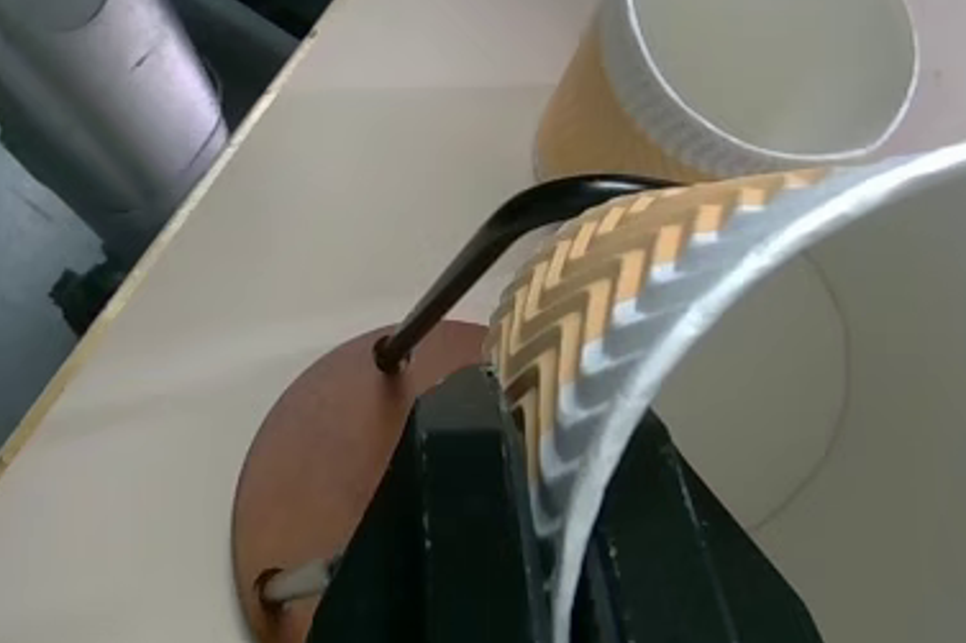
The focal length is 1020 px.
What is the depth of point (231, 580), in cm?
24.6
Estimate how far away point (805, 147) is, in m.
0.250
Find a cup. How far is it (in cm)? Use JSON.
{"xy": [749, 47], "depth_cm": 26.9}
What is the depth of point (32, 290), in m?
1.054
